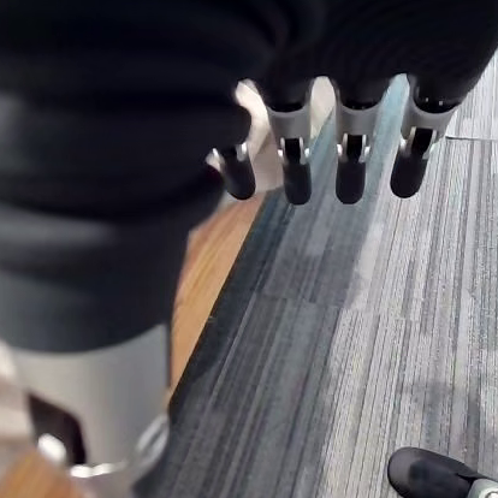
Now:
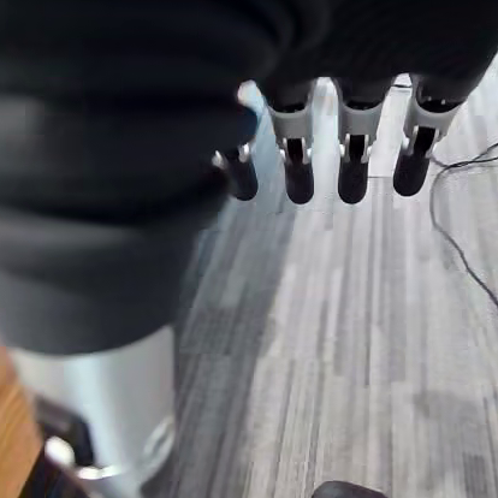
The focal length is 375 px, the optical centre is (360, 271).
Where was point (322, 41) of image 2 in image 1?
on the gripper
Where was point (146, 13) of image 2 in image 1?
out of view
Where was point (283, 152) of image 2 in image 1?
on the gripper
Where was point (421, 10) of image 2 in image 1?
on the gripper
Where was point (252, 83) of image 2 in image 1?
on the gripper
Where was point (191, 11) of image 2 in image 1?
on the gripper
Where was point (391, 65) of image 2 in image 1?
on the gripper
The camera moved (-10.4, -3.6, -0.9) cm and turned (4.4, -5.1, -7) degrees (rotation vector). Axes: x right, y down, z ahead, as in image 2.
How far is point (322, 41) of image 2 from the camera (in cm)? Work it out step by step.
In image 1: it moves with the camera, so can't triangulate
Depth: about 7.5 cm
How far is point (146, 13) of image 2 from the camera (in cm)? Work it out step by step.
In image 1: out of view, so can't triangulate
Depth: about 131.4 cm
